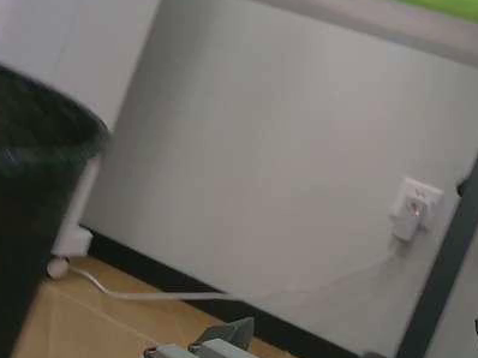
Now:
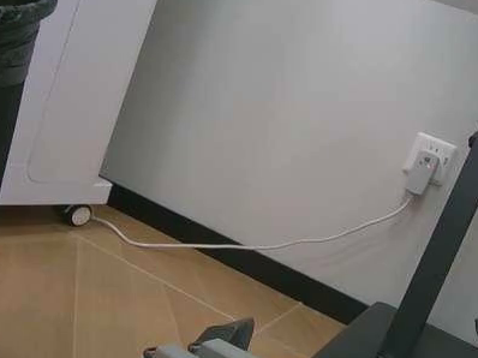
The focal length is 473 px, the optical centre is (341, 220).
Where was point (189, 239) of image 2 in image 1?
[172, 289]
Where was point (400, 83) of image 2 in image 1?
[386, 129]
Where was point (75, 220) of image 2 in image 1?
[51, 272]
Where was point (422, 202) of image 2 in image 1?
[410, 248]
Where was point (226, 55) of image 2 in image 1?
[211, 103]
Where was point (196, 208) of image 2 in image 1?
[179, 256]
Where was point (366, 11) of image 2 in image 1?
[351, 60]
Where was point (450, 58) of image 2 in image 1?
[435, 105]
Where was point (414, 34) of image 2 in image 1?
[399, 82]
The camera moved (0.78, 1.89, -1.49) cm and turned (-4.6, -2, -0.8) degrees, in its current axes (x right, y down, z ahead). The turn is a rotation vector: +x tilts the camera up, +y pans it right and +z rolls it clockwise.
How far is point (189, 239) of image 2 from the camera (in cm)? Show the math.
Match in image 1: (172, 289)
Lens distortion: small
Without the rotation = (172, 289) rotated by (4.6, 2, 0.8) degrees = (191, 248)
Parallax in y = 248 − 239 = 9 px, too small to triangulate
Depth ≈ 109.8 cm
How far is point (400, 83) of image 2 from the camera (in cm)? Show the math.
Match in image 1: (386, 129)
Lens distortion: small
Without the rotation = (386, 129) rotated by (4.6, 2, 0.8) degrees = (405, 89)
Parallax in y = 89 − 83 = 6 px, too small to triangulate
Depth ≈ 96.6 cm
